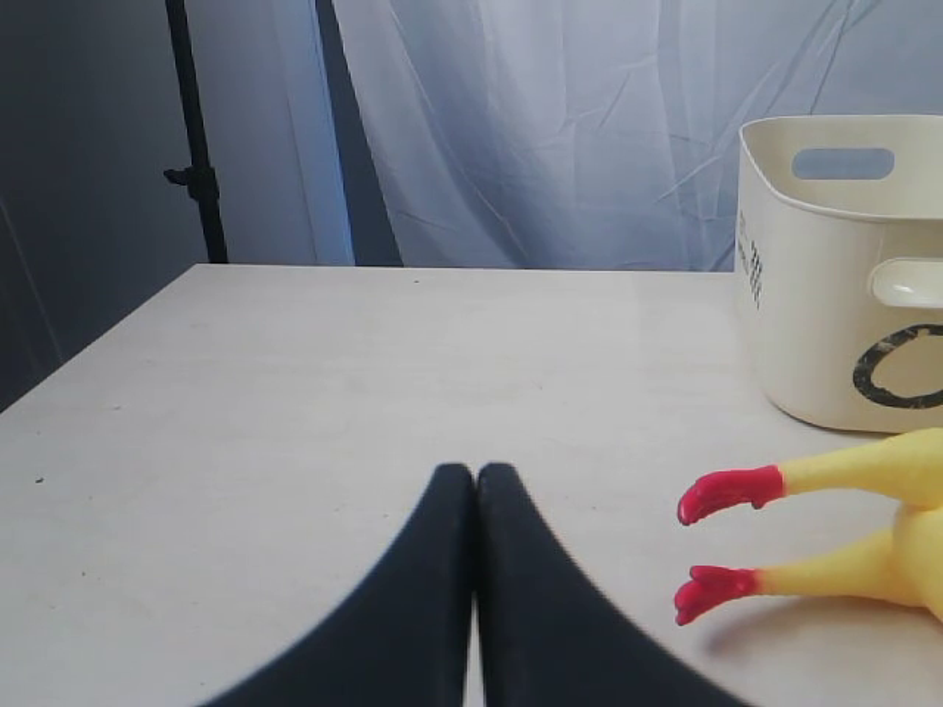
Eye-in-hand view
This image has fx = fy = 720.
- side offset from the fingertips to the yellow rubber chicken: right: 18.2 centimetres
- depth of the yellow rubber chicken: 31.6 centimetres
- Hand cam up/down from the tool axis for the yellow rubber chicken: down
